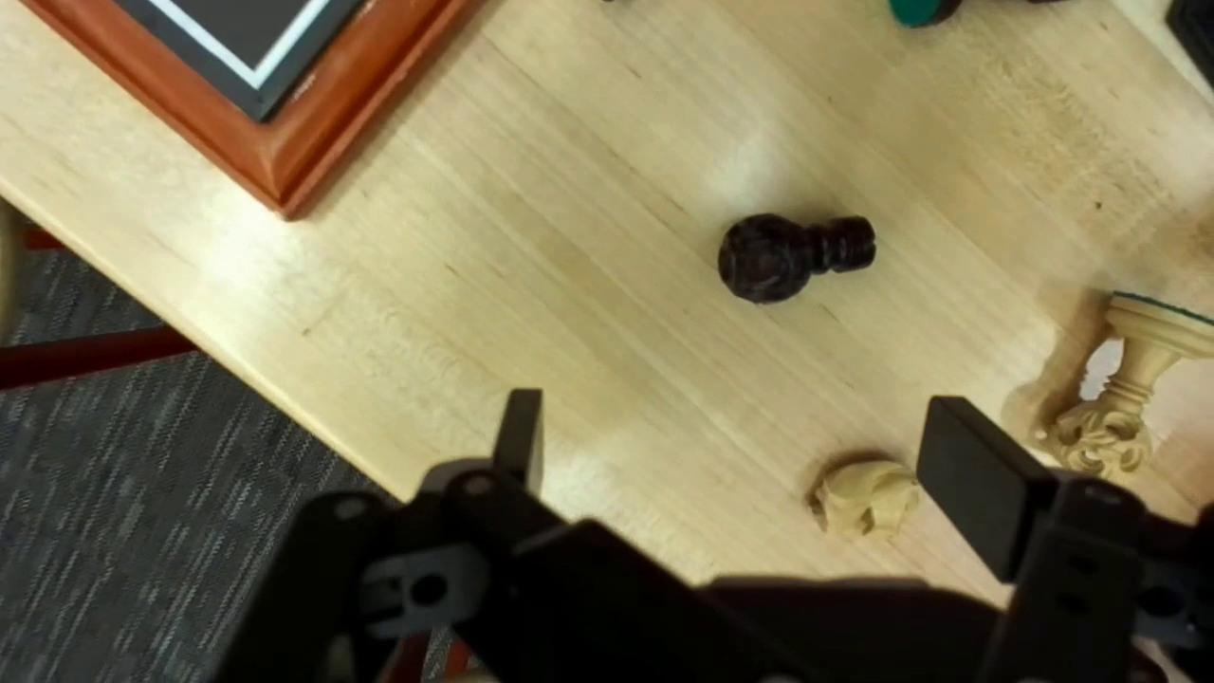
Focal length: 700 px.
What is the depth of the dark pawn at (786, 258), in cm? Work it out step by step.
Real size: about 4.6 cm
Edges: (719, 258), (873, 258)
Size in pixels = 873 - 719 = 154 px
Depth = focal length * real size / size in pixels = 700 * 4.6 / 154 = 20.9 cm
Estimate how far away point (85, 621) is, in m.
1.272
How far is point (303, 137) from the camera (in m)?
0.194
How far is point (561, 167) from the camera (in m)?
0.213
